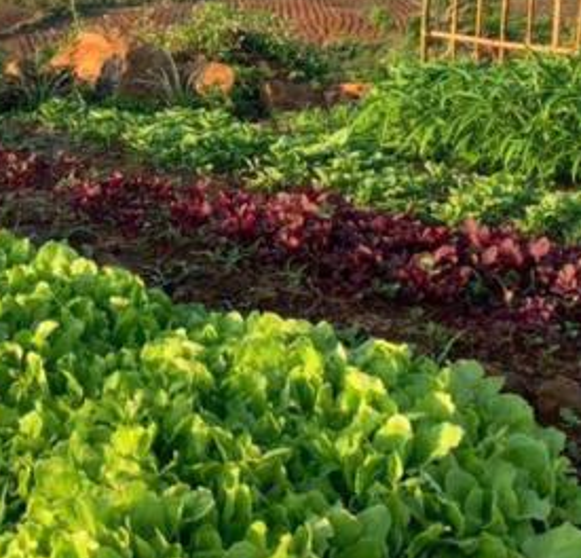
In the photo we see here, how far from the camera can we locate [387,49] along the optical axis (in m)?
12.4

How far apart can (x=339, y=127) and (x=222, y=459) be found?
538 centimetres

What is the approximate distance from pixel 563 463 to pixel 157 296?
121 cm

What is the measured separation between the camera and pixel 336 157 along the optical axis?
6.65 m

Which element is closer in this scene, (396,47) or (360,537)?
(360,537)

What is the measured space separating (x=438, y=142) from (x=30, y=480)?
4772mm

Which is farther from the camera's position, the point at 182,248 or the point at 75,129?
the point at 75,129

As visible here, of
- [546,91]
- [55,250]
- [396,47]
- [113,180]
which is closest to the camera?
[55,250]

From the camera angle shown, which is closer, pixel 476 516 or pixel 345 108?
pixel 476 516

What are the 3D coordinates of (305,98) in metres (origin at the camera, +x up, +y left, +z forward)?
(1.37, -0.12, 9.54)

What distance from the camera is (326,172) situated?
6.28m

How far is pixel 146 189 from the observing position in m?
5.70

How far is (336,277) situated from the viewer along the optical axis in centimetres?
464

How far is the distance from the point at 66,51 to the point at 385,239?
20.4ft

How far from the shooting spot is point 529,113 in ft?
22.4

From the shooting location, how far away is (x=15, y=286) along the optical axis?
11.1 ft

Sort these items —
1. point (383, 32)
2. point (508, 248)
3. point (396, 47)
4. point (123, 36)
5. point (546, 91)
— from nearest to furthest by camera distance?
point (508, 248) → point (546, 91) → point (123, 36) → point (396, 47) → point (383, 32)

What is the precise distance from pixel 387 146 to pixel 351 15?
43.3 ft

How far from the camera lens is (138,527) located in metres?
2.27

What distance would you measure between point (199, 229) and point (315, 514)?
9.32ft

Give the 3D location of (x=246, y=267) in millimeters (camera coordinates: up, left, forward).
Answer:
(45, 169, 4795)

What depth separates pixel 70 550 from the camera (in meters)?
2.21

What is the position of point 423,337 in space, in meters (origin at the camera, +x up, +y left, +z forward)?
(-0.18, -0.42, 4.17)
